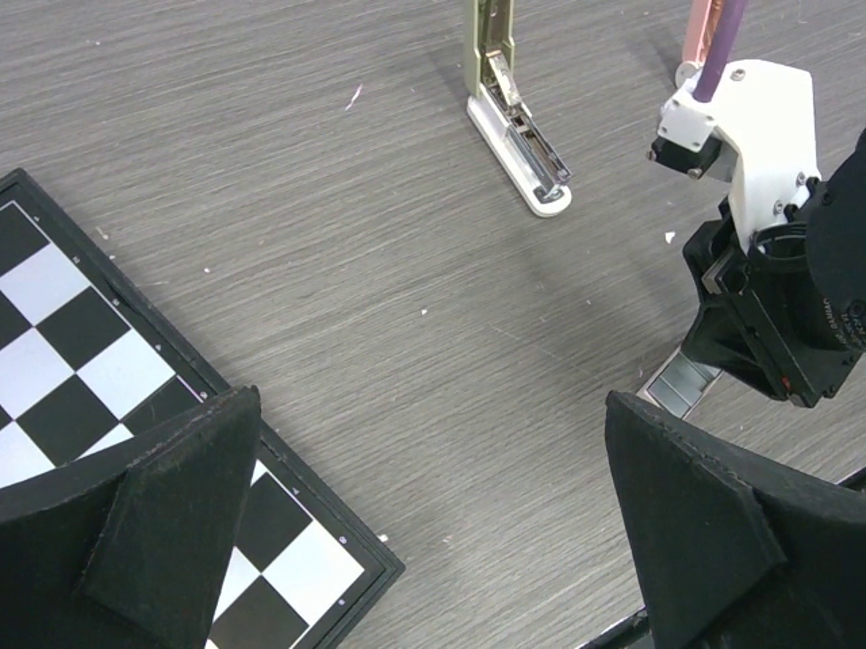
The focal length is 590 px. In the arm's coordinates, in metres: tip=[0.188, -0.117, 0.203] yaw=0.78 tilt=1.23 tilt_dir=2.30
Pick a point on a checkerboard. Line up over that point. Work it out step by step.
Checkerboard: pixel (33, 368)
Spot straight below the gripper: (388, 477)
Offset right in the picture ~ -0.188 m
Offset up in the picture ~ 0.048 m
Picture right, in the arm's axes = (cos(yaw), sin(yaw)) = (cos(0.78), sin(0.78)) = (0.711, 0.703)
Picture up, in the arm's axes = (-sin(yaw), cos(yaw)) = (-0.703, 0.711)
Move = offset right * picture right + offset up * picture up = -0.188 * (0.711, 0.703) + 0.048 * (-0.703, 0.711) = (-0.167, -0.098) m
Target = tip + move = (0.188, -0.117) + (-0.167, -0.098) = (0.021, -0.215) m
Distance to move = sqrt((-0.167)**2 + (-0.098)**2) = 0.194 m
Lined up to begin with (within 0.02 m)? 0.194 >= 0.02, so no
